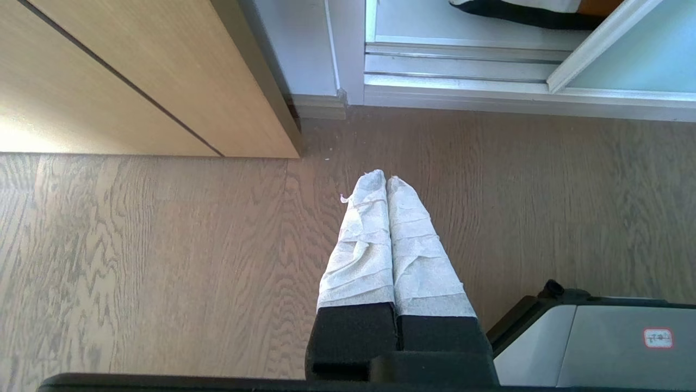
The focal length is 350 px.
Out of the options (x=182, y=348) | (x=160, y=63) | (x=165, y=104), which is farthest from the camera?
(x=182, y=348)

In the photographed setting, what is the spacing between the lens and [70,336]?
2.218 ft

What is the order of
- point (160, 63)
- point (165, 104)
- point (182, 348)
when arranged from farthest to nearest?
point (182, 348) > point (165, 104) > point (160, 63)

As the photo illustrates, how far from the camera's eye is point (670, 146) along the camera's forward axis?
0.728 metres

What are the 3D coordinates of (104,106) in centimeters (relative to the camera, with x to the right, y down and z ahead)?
(-34.5, -13.4, 49.6)

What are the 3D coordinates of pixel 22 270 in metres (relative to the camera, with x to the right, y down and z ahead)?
(-0.652, 0.139, 0.700)

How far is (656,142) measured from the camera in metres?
0.731

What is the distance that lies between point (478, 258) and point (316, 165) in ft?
1.228

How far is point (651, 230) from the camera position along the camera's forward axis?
69.9 centimetres

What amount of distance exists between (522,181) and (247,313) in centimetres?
60.9

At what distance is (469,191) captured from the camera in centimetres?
72.0

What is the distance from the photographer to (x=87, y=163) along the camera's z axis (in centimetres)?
73.9

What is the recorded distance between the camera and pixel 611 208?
708mm

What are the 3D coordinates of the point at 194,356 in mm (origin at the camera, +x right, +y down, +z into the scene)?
(-292, 295, 667)

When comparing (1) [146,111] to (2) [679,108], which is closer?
(1) [146,111]

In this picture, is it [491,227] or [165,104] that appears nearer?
[165,104]

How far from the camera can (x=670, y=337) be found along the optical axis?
1.369 feet

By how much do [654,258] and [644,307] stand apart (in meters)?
0.365

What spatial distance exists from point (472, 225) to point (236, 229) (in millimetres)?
474

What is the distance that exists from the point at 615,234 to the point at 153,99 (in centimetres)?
85.0

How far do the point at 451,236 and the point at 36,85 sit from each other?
0.687 metres

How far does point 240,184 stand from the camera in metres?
0.728

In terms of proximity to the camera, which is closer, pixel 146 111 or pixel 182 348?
pixel 146 111
